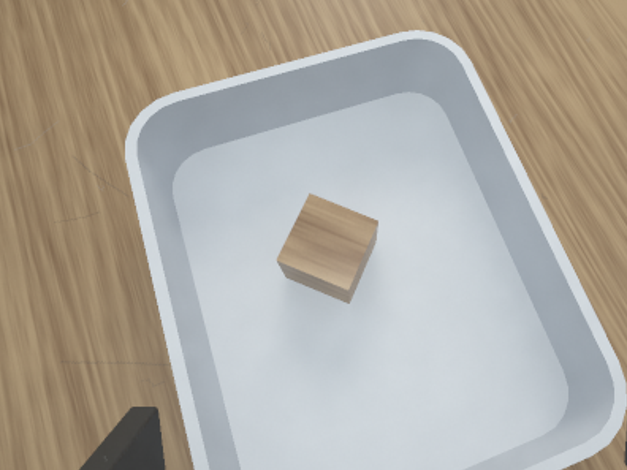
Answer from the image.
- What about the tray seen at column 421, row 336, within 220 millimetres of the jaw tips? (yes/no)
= yes
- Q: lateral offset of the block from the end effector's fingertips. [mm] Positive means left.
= 24
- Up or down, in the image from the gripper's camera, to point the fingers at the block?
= up
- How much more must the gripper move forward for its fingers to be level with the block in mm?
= 94
